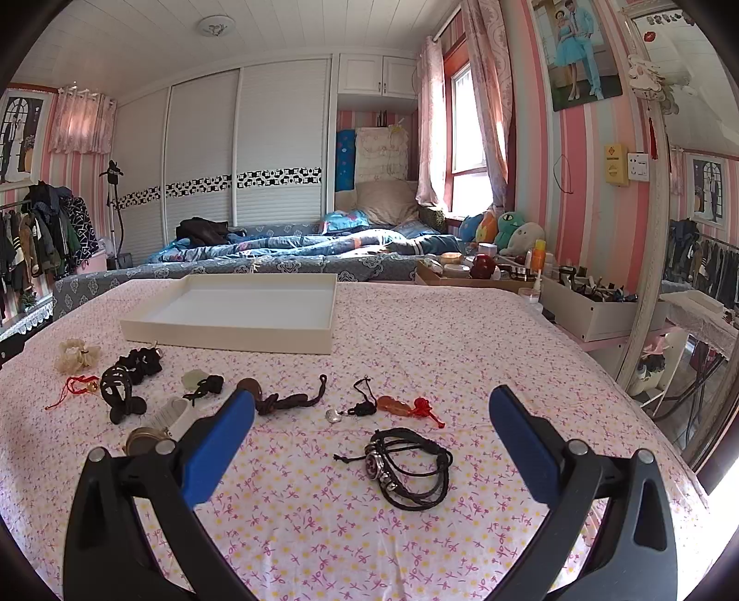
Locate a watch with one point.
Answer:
(153, 432)

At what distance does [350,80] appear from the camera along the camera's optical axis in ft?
7.357

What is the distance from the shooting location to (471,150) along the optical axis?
1.972 metres

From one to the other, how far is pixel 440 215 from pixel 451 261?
148.0 cm

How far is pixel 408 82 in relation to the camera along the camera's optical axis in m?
2.263

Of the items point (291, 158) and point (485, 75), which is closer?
point (485, 75)

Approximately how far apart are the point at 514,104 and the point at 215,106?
9.524 feet

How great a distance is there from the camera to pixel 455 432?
8.70 inches

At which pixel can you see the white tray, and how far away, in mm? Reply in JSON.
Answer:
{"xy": [231, 335], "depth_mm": 320}

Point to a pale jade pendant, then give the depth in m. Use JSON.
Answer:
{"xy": [194, 380], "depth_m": 0.253}

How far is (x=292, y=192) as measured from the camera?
2.662 meters

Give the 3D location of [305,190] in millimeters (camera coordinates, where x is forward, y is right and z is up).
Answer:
(2666, -659, 1148)

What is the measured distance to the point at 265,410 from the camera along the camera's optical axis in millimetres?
227

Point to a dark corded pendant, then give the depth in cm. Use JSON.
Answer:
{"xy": [284, 403], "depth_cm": 23.8}

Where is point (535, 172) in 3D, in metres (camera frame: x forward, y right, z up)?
(1.033, 0.748, 0.595)

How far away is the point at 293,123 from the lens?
2.400 m

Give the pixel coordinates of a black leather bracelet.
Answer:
(407, 467)

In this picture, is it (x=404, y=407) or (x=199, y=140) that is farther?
(x=199, y=140)

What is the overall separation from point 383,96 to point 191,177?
7.312ft

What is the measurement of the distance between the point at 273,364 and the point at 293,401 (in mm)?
81

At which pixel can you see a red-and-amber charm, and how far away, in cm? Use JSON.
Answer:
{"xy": [409, 409], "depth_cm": 24.3}

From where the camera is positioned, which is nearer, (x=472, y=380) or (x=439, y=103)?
(x=472, y=380)

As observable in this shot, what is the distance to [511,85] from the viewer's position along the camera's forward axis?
100.0 cm
